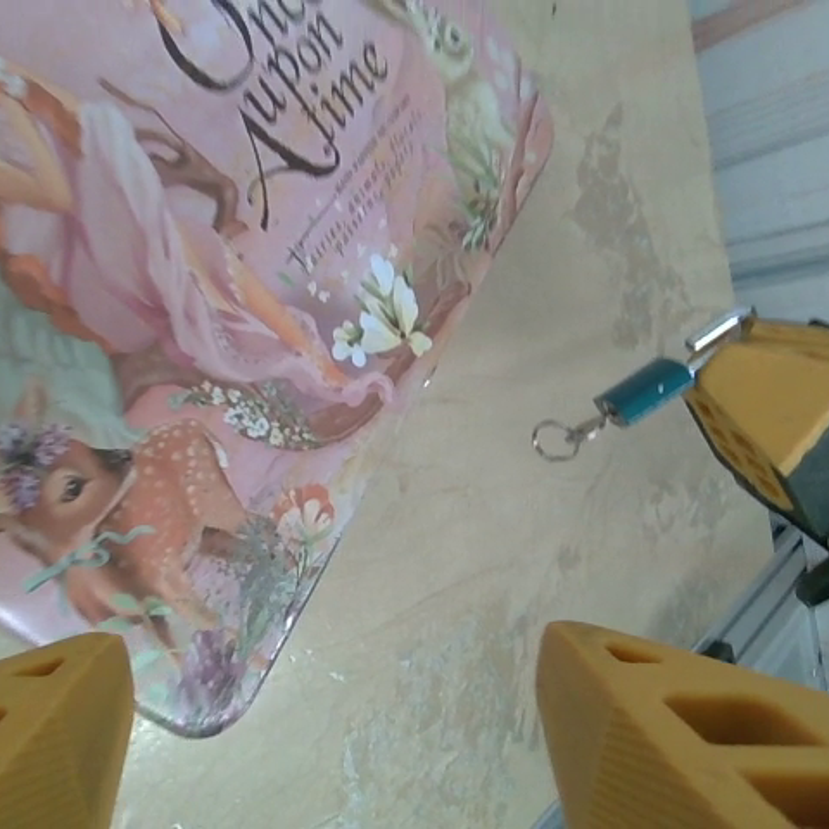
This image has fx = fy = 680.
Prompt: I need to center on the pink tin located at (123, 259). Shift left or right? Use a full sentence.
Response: The lateral correction needed for the pink tin located at (123, 259) is to the left.

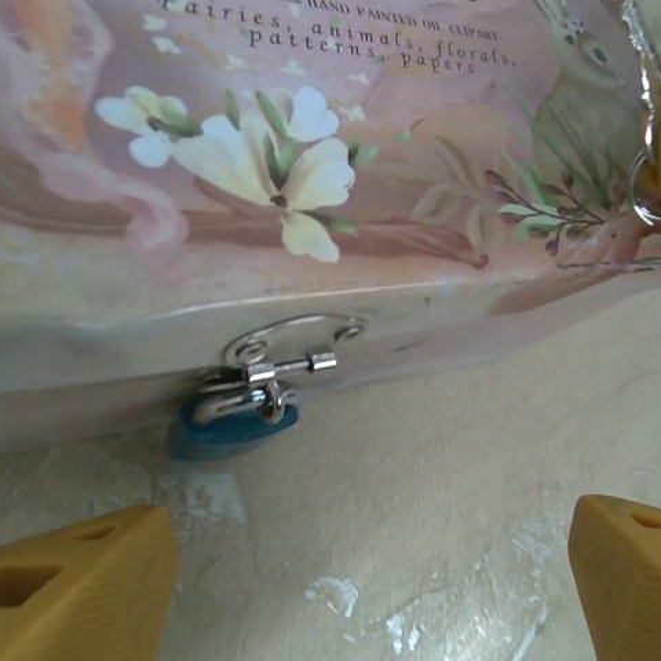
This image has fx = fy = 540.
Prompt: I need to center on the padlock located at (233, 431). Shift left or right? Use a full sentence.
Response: The lateral correction needed for the padlock located at (233, 431) is to the left.

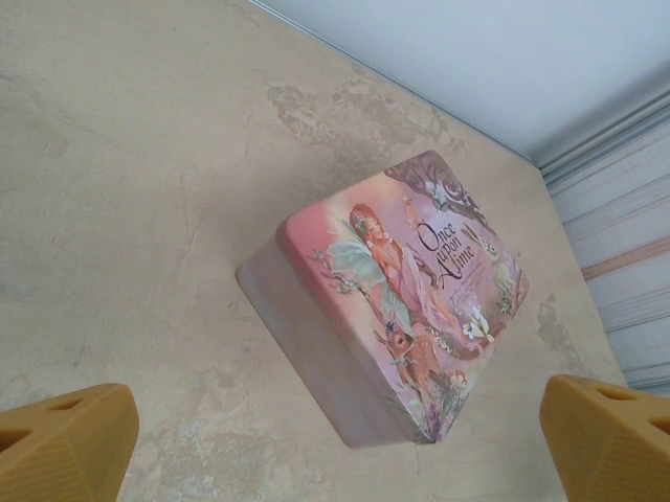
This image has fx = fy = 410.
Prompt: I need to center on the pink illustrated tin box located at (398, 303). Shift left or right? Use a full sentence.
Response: The lateral correction needed for the pink illustrated tin box located at (398, 303) is to the right.

